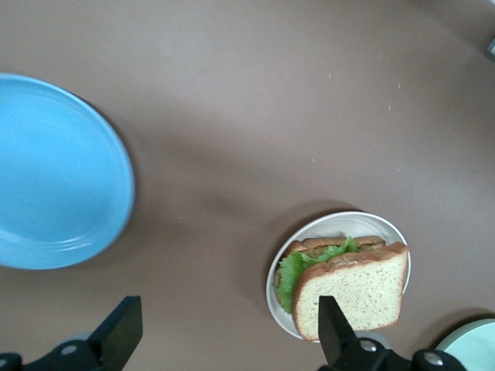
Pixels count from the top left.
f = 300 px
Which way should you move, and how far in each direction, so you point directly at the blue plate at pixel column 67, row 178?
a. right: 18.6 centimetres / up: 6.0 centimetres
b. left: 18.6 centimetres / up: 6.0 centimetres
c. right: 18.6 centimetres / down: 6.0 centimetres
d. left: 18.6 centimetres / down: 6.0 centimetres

b. left: 18.6 centimetres / up: 6.0 centimetres

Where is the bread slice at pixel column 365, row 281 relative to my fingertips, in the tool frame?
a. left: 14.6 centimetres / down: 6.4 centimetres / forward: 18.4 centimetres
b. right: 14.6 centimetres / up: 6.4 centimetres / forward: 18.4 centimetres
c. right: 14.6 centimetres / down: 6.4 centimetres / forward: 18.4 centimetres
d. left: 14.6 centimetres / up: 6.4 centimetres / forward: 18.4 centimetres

c. right: 14.6 centimetres / down: 6.4 centimetres / forward: 18.4 centimetres

